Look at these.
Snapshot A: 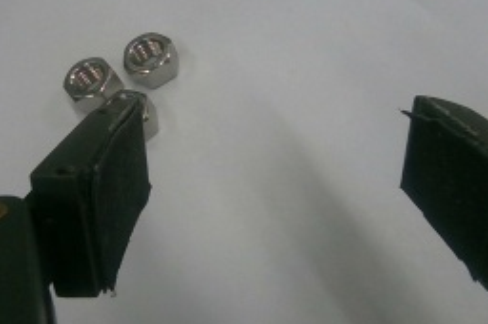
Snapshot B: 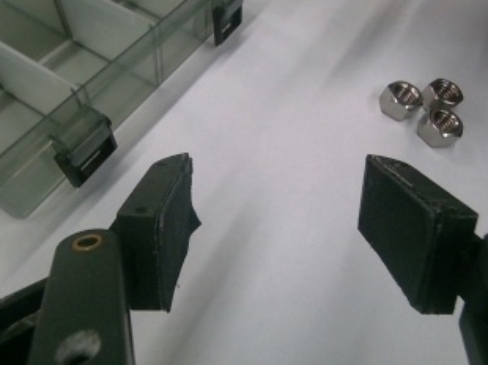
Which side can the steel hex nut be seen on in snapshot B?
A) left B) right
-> B) right
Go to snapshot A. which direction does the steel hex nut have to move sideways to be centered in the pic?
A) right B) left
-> A) right
